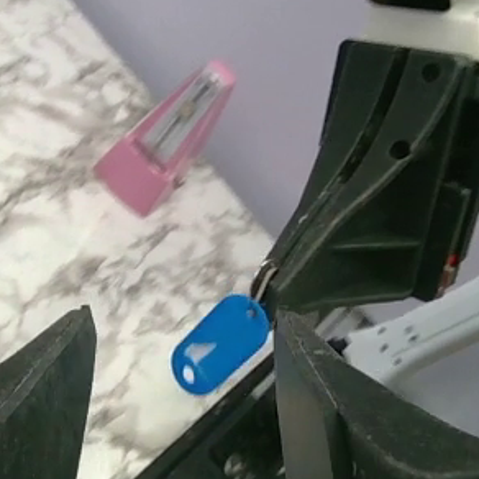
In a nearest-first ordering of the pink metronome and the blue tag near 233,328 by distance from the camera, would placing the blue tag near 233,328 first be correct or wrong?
Correct.

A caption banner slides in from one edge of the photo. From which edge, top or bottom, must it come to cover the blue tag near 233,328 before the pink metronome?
Bottom.

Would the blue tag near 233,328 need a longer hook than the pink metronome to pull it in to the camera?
No.

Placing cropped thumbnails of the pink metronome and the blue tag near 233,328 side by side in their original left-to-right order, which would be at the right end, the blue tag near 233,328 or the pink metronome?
The blue tag.

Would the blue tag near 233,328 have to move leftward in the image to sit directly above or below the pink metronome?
Yes.

